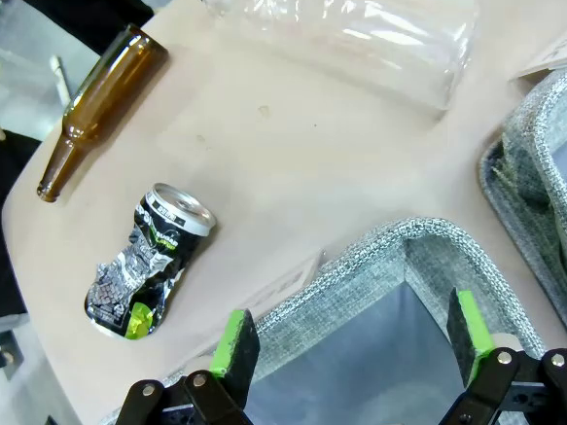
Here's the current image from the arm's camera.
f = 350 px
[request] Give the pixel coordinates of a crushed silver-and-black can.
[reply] (152,263)
